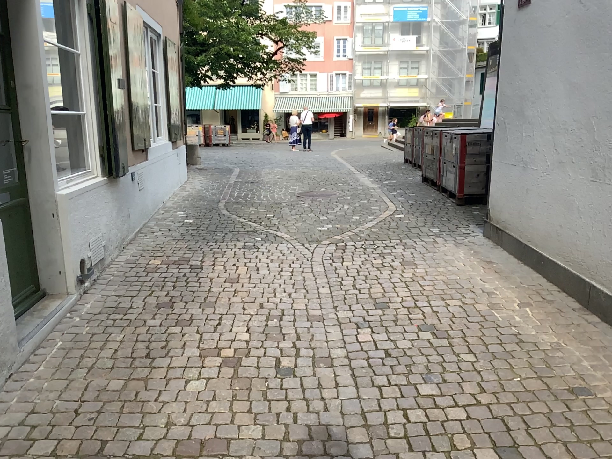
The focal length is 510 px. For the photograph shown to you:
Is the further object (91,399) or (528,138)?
(528,138)

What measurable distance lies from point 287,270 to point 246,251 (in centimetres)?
65

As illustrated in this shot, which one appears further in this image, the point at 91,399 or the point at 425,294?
the point at 425,294

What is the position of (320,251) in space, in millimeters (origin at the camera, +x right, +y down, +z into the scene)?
(186, 204, 4859)

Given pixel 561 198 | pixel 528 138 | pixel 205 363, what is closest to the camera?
pixel 205 363

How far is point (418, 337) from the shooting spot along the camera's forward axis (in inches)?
121

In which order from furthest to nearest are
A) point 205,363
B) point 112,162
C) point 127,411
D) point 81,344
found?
point 112,162 > point 81,344 > point 205,363 > point 127,411

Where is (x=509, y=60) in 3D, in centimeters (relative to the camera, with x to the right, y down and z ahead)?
(187, -153, 457)

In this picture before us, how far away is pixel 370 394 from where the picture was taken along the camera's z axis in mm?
2504

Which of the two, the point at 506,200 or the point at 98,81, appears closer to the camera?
the point at 98,81

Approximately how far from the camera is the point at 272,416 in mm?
2334

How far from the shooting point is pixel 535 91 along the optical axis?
406cm

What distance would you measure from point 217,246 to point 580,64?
3342 mm

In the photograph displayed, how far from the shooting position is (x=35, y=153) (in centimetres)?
334

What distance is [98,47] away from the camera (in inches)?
164

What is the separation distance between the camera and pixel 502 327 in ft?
10.3

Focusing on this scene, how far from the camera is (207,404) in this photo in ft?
7.88

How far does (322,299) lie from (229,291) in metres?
0.70

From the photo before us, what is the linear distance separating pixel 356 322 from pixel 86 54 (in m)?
2.99

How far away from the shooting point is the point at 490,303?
11.5ft

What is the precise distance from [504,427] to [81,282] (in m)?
2.99

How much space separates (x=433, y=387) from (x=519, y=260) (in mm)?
2209

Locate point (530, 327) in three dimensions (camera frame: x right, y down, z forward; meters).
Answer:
(1.41, 0.60, 3.12)
